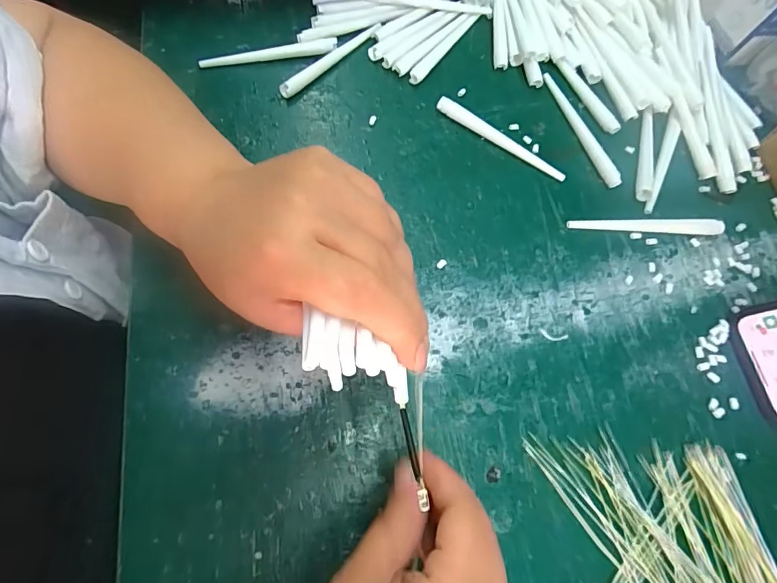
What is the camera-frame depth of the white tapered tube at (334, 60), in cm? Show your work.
Edge pixels: (279, 94), (377, 28)
Real size across the view ≈ 9.8 cm
Apparent size = √((377 − 279)² + (94 − 28)²) = 118 px
Focal length ≈ 450 px
Depth = focal length × real size / apparent size = 450 × 9.8 / 118 = 37.4 cm
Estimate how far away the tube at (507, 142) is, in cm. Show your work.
Edge pixels: (438, 101), (563, 181)
Real size across the view ≈ 11.7 cm
Apparent size = √((563 − 438)² + (181 − 101)²) = 148 px
Depth = focal length × real size / apparent size = 450 × 11.7 / 148 = 35.6 cm
